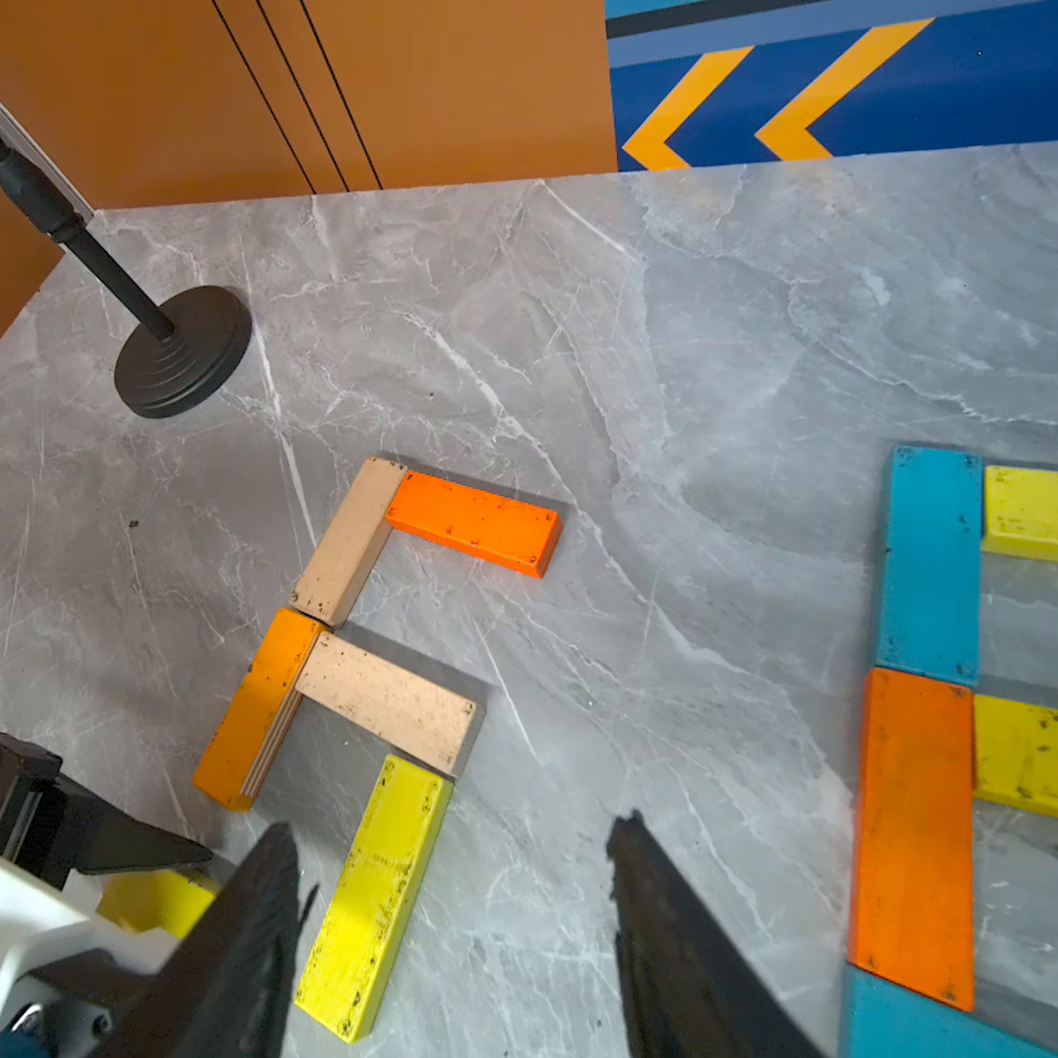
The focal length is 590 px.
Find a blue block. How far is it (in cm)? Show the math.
Location: (935, 519)
Endpoints: (925, 675), (943, 449)
Apparent size = √((943 - 925)² + (675 - 449)²) = 227 px
Real size ≈ 8.8 cm
Distance = focal length × real size / apparent size = 590 × 8.8 / 227 = 22.9 cm
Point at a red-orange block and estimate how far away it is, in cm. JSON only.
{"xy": [912, 883], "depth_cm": 18.5}
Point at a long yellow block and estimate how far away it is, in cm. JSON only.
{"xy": [1047, 762], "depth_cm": 18.7}
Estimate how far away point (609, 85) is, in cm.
38.0
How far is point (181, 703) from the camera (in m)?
0.32
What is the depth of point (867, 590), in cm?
23.9
